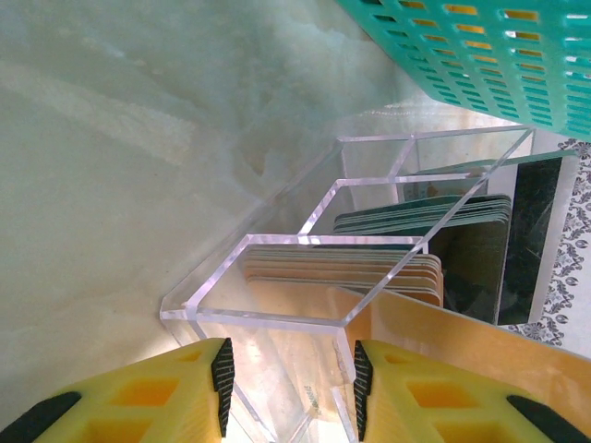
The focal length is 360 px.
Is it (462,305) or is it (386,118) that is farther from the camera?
(386,118)

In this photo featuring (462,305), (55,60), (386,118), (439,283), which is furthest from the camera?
(386,118)

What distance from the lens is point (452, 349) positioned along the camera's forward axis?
8.5 cm

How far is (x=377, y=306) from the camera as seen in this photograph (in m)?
0.09

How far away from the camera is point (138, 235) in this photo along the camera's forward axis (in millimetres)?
88

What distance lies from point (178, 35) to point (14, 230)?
5.5 cm

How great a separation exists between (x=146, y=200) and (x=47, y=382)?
45 millimetres

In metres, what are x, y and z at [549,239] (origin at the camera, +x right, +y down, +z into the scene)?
(0.094, 0.005, 0.130)

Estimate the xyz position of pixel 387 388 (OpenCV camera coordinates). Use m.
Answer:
(0.018, 0.030, 0.066)

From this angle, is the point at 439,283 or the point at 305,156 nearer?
the point at 439,283

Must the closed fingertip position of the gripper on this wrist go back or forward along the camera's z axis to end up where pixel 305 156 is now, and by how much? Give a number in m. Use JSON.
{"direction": "forward", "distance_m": 0.038}

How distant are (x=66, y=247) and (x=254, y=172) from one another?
0.06 metres

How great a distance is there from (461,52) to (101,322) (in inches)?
5.24

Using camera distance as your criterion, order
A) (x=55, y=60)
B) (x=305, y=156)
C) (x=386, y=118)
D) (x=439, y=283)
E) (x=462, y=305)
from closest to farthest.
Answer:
(x=55, y=60)
(x=439, y=283)
(x=462, y=305)
(x=305, y=156)
(x=386, y=118)

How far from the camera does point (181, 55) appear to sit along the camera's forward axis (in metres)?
0.09

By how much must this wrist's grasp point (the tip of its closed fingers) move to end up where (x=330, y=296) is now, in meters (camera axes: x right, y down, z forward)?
(0.010, -0.015, 0.001)

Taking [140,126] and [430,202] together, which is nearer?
[140,126]

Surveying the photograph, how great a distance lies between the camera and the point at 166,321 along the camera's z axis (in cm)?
9.9

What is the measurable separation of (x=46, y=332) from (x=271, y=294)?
5.7 cm

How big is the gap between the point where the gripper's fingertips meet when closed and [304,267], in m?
0.02

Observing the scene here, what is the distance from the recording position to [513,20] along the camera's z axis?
9.0cm

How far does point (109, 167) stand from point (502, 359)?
9.7 cm

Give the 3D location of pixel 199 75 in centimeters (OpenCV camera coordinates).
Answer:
(-2.3, -3.8, 9.1)

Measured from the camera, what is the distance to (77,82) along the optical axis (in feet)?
0.23

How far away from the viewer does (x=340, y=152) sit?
15.0 cm

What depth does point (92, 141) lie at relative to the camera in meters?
0.07

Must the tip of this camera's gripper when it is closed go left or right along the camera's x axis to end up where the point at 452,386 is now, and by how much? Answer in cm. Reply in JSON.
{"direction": "right", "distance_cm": 3.0}
